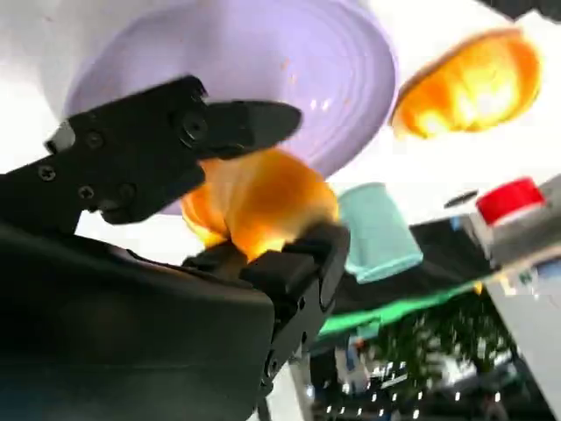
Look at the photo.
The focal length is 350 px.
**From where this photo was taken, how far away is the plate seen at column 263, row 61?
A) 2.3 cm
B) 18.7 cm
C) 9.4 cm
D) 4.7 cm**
B

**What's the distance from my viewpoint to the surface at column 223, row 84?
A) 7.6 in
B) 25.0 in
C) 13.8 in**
A

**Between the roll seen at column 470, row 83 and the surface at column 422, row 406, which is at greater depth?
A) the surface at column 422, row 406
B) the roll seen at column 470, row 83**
A

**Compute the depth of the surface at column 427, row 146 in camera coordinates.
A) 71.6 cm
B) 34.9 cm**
B

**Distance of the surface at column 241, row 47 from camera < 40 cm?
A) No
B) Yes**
B

